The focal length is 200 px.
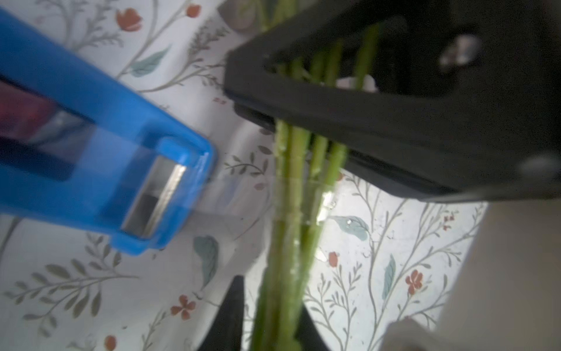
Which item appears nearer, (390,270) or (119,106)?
(119,106)

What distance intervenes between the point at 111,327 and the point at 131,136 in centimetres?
9.4

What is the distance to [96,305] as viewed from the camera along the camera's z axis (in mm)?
98

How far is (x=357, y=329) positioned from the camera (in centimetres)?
12.8

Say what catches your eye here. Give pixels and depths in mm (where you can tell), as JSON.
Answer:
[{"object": "blue tape", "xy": [90, 151], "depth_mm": 71}, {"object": "clear strip", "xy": [231, 197]}]

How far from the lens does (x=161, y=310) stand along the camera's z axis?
0.10 meters

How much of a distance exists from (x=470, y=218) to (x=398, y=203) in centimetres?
6.3

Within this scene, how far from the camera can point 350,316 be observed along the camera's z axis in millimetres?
127

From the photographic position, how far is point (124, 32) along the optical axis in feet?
0.32

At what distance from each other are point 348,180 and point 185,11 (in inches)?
4.95

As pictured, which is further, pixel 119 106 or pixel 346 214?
pixel 346 214

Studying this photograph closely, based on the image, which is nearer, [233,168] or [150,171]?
[150,171]

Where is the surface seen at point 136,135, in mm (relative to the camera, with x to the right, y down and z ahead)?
(-50, -14, 77)

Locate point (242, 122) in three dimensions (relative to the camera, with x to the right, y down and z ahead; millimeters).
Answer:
(-13, -26, 108)

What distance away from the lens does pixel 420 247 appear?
13.5 cm

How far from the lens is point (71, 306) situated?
0.315ft

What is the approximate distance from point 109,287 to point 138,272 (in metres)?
0.01

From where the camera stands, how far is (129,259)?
0.10 m
